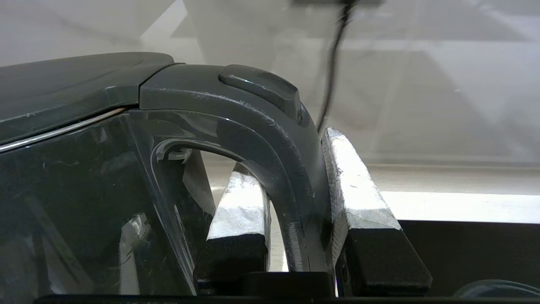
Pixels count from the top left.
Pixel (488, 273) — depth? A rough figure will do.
0.34 m
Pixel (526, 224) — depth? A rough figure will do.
0.38 m
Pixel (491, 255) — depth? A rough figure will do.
0.35 m
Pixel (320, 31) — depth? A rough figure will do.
0.27 m
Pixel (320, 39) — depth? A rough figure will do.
0.28 m
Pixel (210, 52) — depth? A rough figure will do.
0.29 m
